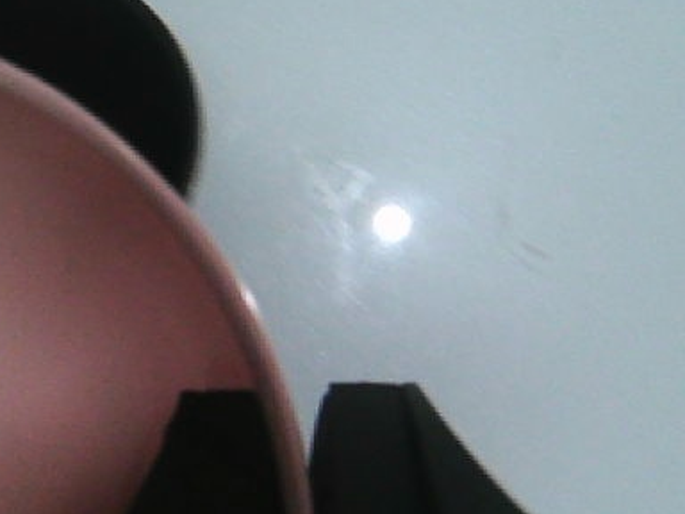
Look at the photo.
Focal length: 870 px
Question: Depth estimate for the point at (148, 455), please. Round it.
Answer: 6 in.

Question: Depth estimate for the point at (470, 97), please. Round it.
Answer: 15 in.

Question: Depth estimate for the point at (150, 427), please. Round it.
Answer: 6 in.

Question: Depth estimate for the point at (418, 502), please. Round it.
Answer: 4 in.

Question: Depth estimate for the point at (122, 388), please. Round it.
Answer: 6 in.

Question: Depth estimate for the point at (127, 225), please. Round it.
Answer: 5 in.

